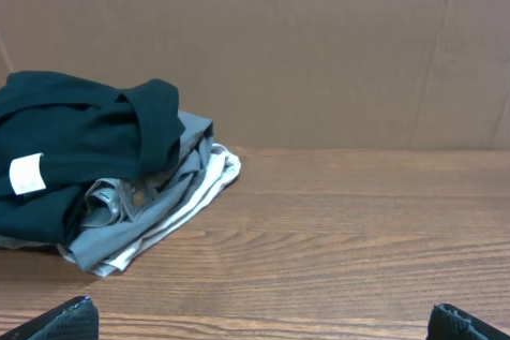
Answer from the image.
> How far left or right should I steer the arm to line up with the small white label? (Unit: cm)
left 21.2 centimeters
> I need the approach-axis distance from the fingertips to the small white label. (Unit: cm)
21.1 centimeters
